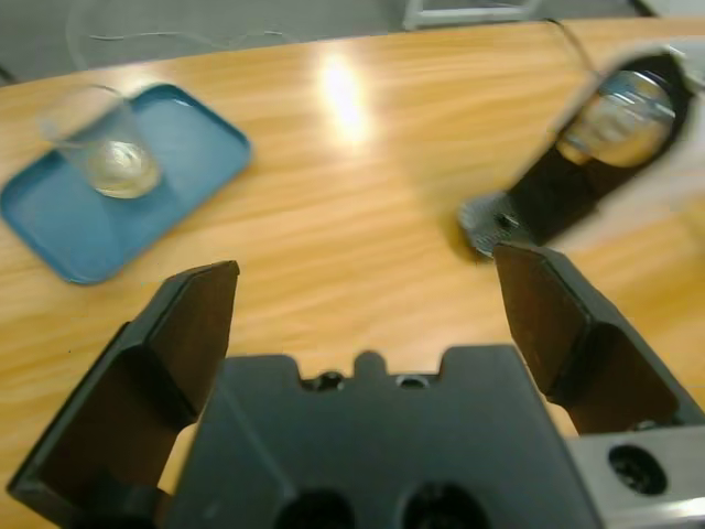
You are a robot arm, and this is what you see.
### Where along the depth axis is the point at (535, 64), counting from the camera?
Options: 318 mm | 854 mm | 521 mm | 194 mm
521 mm

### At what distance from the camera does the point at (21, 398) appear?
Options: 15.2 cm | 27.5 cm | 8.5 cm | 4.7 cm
27.5 cm

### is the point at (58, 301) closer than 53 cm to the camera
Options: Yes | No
Yes

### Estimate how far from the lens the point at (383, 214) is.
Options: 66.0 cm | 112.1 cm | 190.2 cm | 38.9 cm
38.9 cm

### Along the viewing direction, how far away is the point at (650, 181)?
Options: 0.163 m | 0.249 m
0.249 m

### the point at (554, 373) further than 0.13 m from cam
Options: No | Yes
No

